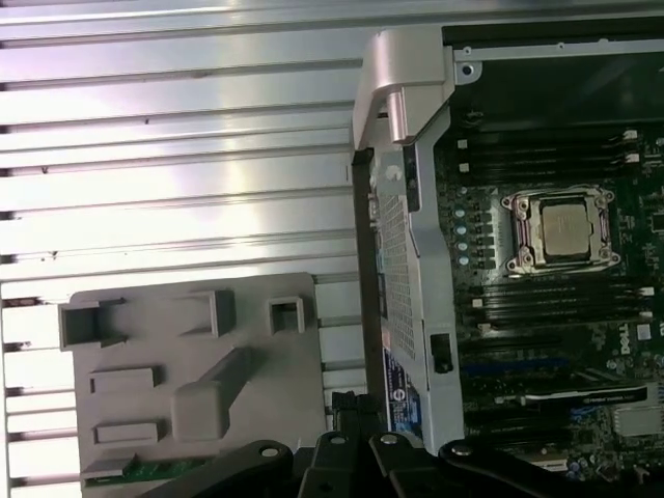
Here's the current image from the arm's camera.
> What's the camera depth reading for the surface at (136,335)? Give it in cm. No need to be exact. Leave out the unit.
36
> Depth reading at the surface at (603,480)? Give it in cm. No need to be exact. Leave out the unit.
35
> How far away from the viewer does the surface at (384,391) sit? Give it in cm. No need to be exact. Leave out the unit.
35
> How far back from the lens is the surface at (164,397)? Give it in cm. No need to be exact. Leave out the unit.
36
